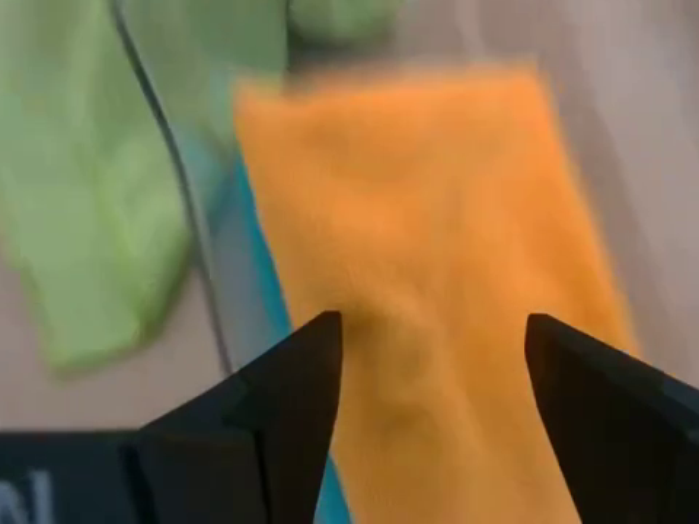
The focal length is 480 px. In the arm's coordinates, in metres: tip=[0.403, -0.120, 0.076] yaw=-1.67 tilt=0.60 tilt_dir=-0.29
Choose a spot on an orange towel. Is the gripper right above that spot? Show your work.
Orange towel: at (425, 262)
Going straight down, the gripper lands at: (438, 344)
Error right in the image: about -0.003 m
Error up in the image: about 0.020 m
Image right, in the arm's axes = (cos(yaw), sin(yaw)) = (cos(-1.67), sin(-1.67)) = (-0.099, -0.995)
Image up, in the arm's axes = (-sin(yaw), cos(yaw)) = (0.995, -0.099)
Move = error right * image right + error up * image up = -0.003 * (-0.099, -0.995) + 0.020 * (0.995, -0.099) = (0.020, 0.001) m
Target = tip + move = (0.403, -0.120) + (0.020, 0.001) = (0.423, -0.119) m
Distance to move = sqrt(0.020^2 + 0.001^2) = 0.02002 m
Lined up (within 0.02 m)? 0.02002 >= 0.02, so no
